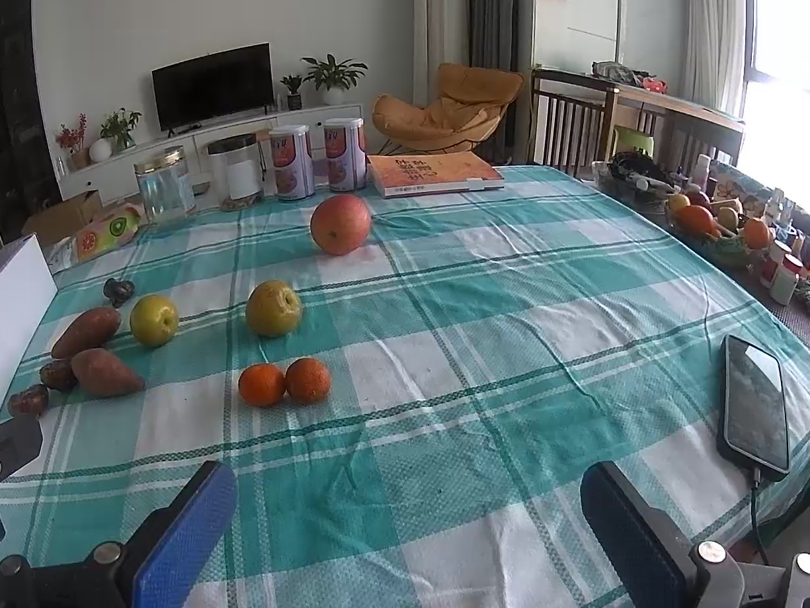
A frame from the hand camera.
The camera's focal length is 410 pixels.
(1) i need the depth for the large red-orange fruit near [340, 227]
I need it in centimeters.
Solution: 41.8 cm
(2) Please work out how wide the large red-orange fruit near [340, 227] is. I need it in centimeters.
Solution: 6.9 cm
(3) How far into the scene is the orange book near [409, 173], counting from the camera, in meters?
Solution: 0.611 m
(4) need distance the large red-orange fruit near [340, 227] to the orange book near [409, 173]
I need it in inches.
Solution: 10.1 in
